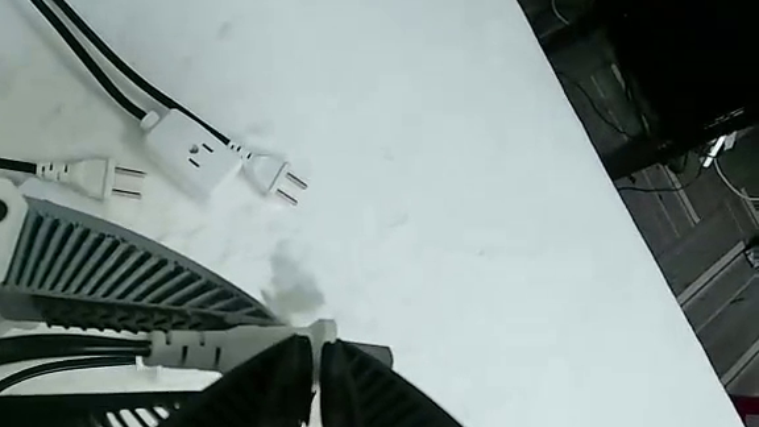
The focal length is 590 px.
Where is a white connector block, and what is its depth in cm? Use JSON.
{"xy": [186, 150], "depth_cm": 33.3}
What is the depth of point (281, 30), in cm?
36.9
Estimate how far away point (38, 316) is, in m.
0.123
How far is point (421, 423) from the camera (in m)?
0.099
